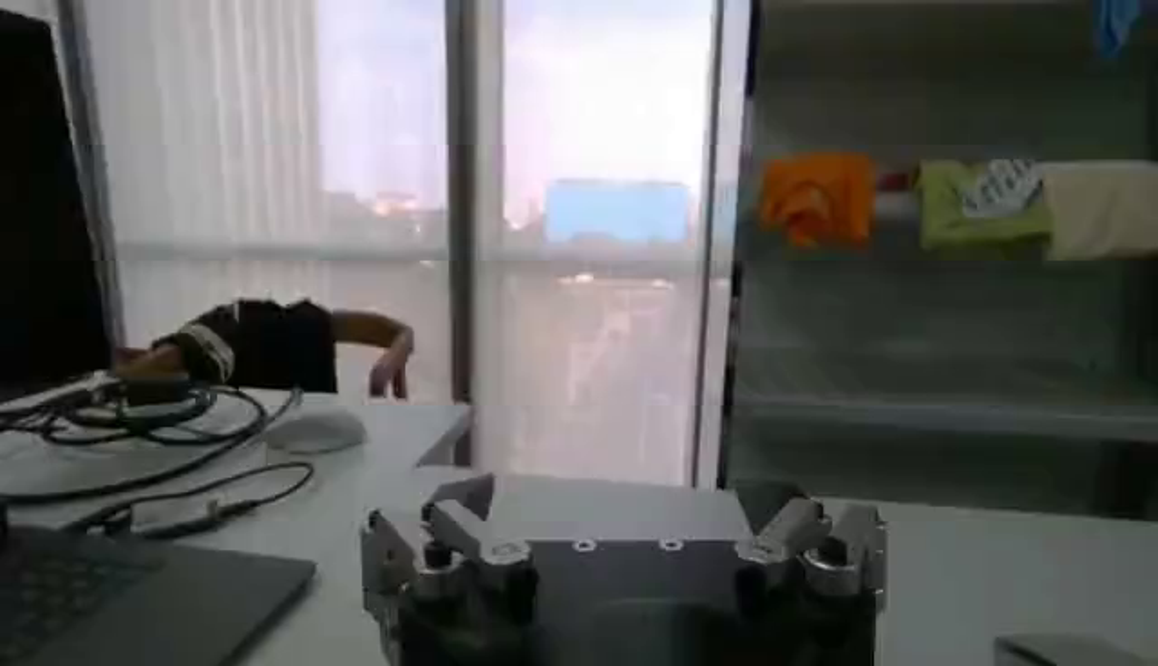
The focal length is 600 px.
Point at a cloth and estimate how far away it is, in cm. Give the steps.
Position in the image: (818, 185)
Edge pixels: (762, 200), (873, 200)
Span in pixels = 873 - 762 = 111 px
Real span: about 18.1 cm
Depth = focal length * real span / span in pixels = 600 * 18.1 / 111 = 97.8 cm
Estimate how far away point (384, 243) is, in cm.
180.2
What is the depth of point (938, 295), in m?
1.361
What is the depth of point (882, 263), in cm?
136.5
